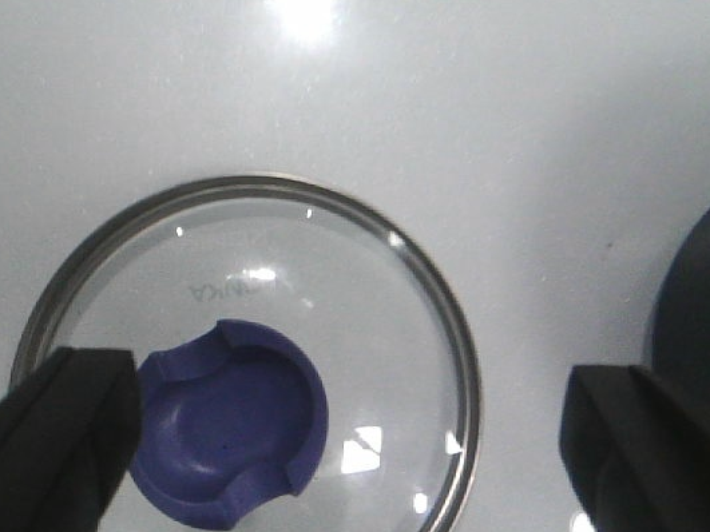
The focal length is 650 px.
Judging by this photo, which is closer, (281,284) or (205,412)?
(205,412)

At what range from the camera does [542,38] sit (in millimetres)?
265

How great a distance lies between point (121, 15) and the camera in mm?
264

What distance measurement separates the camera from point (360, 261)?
25.7 centimetres

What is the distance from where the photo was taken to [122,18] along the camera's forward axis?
0.865ft

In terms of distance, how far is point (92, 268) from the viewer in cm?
25.6

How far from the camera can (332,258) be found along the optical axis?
257 millimetres

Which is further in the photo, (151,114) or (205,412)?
(151,114)

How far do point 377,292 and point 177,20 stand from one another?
13.6 centimetres

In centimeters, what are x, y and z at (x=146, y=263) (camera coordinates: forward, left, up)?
(25.6, 8.1, 0.1)

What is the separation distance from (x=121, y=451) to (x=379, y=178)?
18.0cm

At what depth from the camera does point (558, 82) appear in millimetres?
263

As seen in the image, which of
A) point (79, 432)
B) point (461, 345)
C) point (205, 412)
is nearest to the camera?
point (79, 432)

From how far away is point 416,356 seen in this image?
0.254m

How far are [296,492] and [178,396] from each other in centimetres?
4.6

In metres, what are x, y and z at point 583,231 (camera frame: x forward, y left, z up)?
(0.258, -0.090, 0.013)

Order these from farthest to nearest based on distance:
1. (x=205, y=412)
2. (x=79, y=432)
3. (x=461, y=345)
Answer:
(x=461, y=345), (x=205, y=412), (x=79, y=432)

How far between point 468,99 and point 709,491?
8.15 inches

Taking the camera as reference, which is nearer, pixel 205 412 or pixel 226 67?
pixel 205 412

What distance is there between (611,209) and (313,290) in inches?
4.78

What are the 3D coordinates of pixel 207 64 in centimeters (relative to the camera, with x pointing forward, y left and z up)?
(26.3, 5.9, 8.1)

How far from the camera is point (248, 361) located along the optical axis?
0.202m

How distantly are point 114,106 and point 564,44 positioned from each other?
0.182 meters
